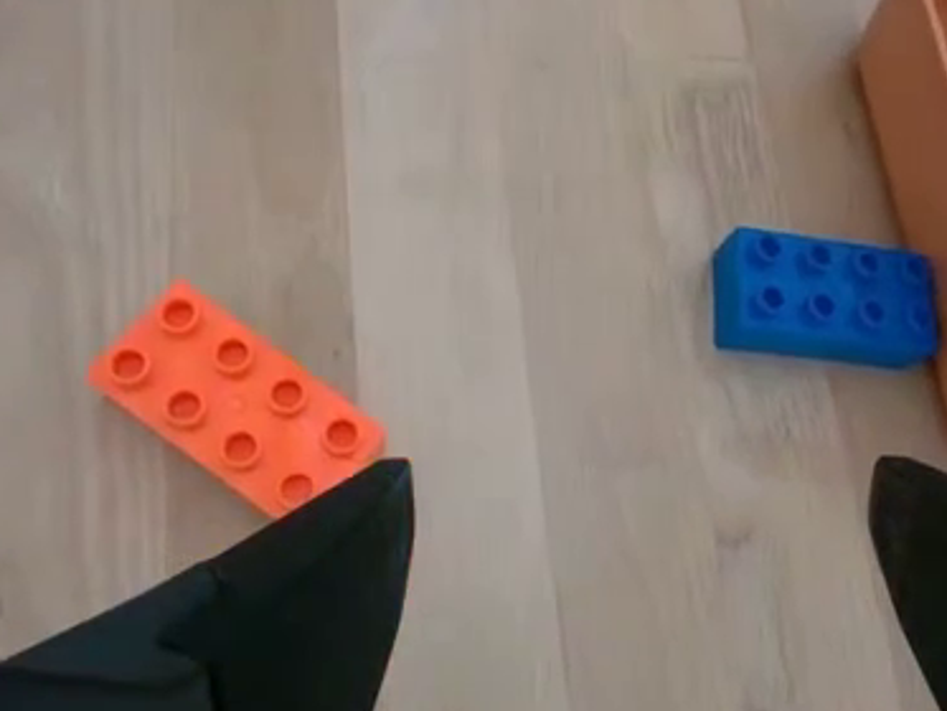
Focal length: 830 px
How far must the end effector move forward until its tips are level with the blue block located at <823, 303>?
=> 5 in more.
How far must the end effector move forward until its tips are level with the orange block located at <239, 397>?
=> 3 in more.
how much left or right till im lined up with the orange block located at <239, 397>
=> 3 in left, approximately.
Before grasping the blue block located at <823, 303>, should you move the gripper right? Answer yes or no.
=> yes
